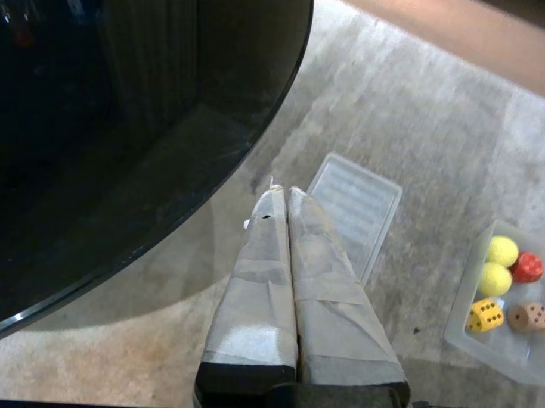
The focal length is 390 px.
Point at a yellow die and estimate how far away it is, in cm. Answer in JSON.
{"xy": [485, 319], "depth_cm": 69.6}
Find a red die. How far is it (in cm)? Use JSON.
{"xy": [527, 270], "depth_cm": 75.2}
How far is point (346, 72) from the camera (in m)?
1.013
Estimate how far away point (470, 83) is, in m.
1.055
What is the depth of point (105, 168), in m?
0.307
